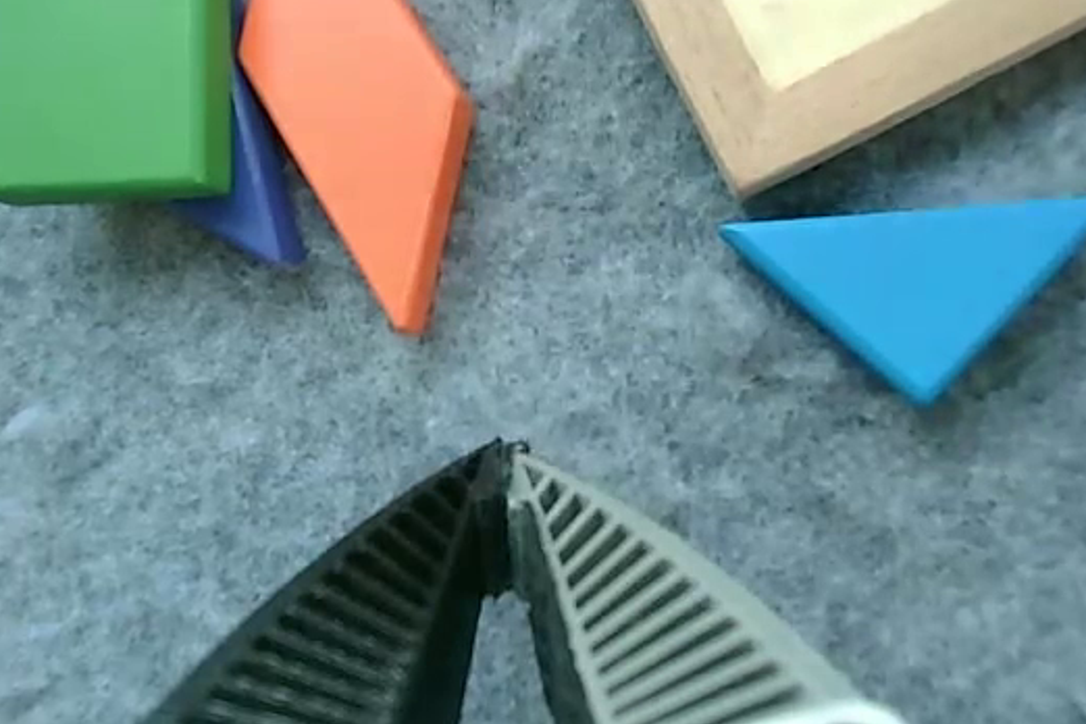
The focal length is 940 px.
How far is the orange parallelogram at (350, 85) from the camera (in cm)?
13.0
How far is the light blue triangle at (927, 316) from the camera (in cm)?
11.3
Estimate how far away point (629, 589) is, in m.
0.094
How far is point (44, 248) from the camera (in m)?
0.146
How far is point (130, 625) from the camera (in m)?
0.140
